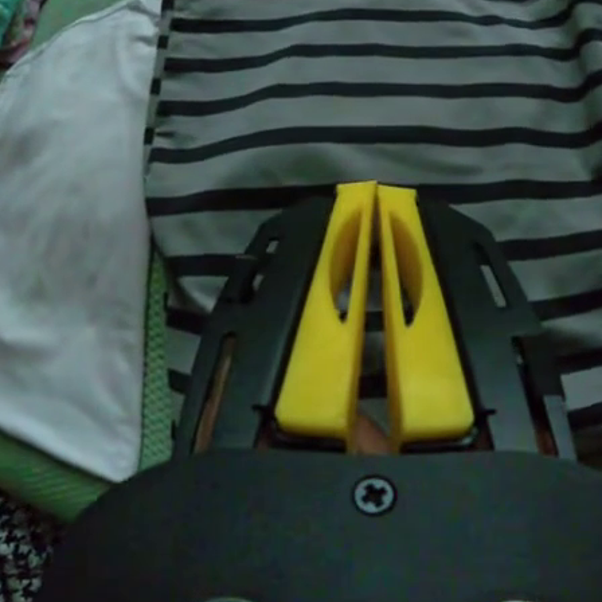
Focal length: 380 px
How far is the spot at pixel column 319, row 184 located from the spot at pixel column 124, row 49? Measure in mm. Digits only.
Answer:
228
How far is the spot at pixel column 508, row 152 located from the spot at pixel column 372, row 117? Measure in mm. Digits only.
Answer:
83
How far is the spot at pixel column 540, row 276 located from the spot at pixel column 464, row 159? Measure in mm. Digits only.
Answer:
79
